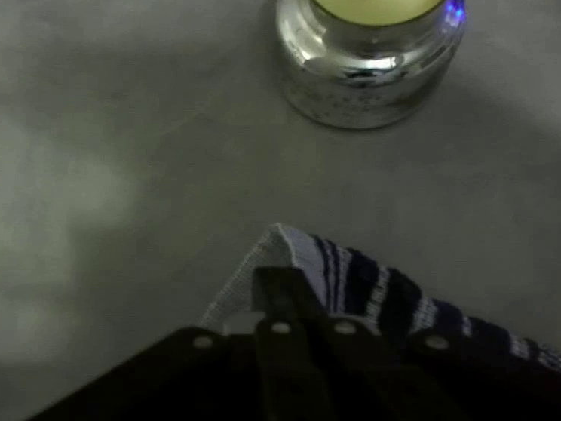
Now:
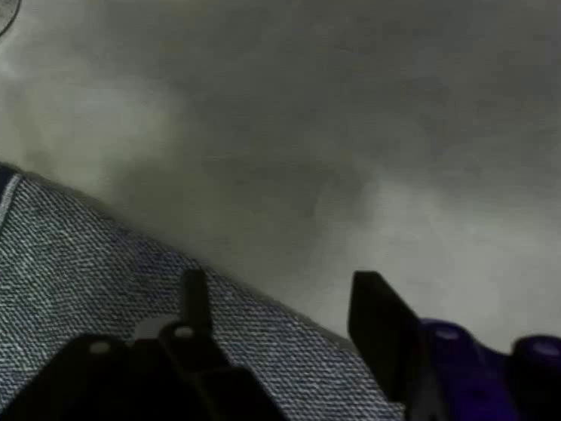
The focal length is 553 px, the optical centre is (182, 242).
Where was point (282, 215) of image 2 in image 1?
out of view
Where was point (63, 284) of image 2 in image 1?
out of view
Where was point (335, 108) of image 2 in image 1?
out of view
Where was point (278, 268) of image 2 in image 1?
out of view
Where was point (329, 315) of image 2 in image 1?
out of view
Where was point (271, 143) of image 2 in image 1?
out of view
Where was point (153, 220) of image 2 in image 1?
out of view
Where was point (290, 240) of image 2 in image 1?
out of view
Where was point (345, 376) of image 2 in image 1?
out of view
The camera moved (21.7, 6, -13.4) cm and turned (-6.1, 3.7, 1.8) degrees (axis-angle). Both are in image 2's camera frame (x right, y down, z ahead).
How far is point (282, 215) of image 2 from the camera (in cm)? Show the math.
Match in image 1: out of view, so can't triangulate
Depth: about 35.2 cm
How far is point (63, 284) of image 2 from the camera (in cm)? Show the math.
Match in image 1: out of view, so can't triangulate
Depth: about 35.0 cm
